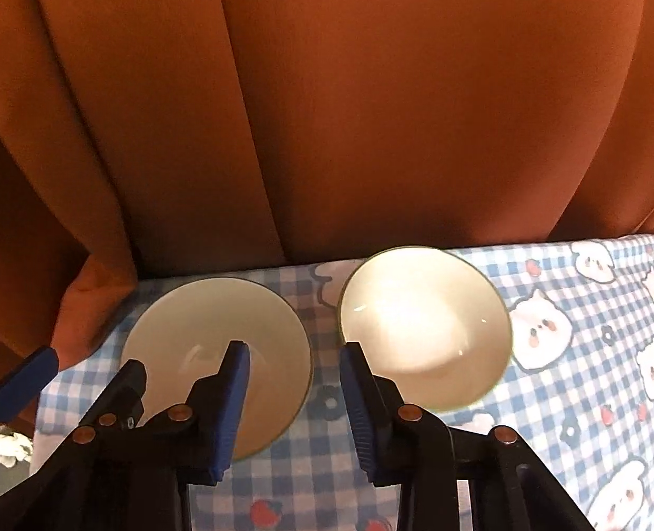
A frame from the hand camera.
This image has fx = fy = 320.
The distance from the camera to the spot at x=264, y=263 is 30.3cm.
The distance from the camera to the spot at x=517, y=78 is 18.0cm.
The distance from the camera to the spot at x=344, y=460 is 20.6cm.
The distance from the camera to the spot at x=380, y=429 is 7.0cm.
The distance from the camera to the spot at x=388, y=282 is 23.9cm.
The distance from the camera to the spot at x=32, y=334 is 24.9cm.
